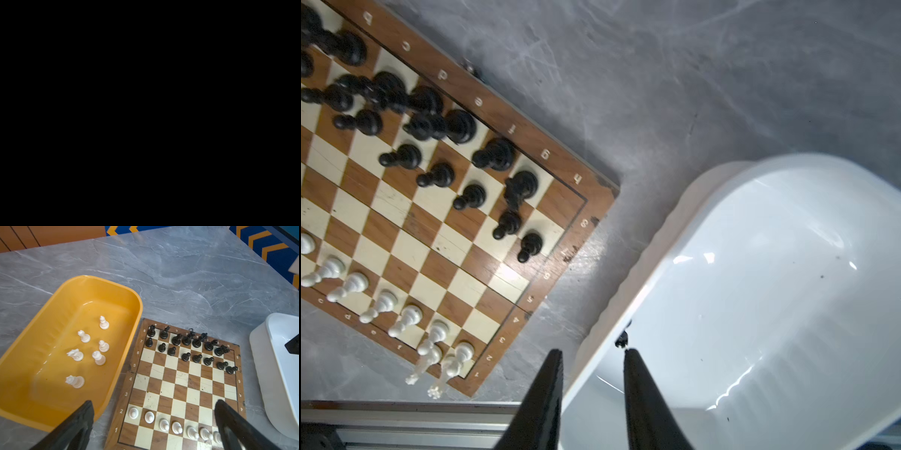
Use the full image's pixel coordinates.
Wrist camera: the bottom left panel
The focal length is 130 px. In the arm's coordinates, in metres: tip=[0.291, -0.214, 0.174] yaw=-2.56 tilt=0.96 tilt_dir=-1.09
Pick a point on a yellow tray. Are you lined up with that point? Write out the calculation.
Yellow tray: pixel (28, 352)
Spot straight below the gripper: (141, 408)
Gap right in the picture ≈ -0.193 m
Gap up in the picture ≈ 0.078 m
Picture right, in the arm's axes = (cos(yaw), sin(yaw)) = (cos(-2.56), sin(-2.56)) = (-0.836, -0.549)
Picture up, in the arm's axes = (-sin(yaw), cos(yaw)) = (0.549, -0.836)
Move = gap right * picture right + gap up * picture up = -0.193 * (-0.836, -0.549) + 0.078 * (0.549, -0.836) = (0.204, 0.041) m
Target = tip + move = (0.291, -0.214) + (0.204, 0.041) = (0.495, -0.173) m
Length of the move = sqrt(0.204^2 + 0.041^2) = 0.208 m
Lined up (within 0.02 m)? 0.208 >= 0.02, so no
